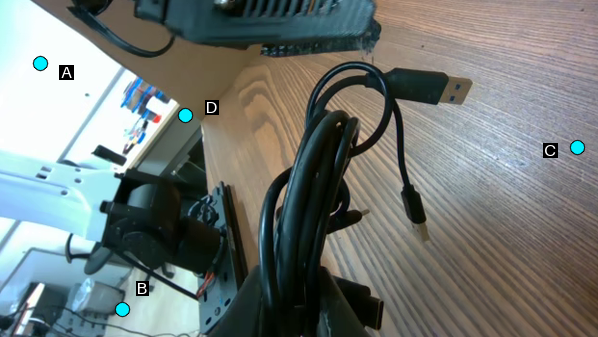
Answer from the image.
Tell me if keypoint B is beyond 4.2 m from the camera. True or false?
false
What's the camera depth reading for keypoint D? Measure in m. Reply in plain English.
Close to 2.01 m.
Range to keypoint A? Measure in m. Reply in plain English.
About 1.93 m from the camera.
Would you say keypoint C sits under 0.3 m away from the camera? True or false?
true
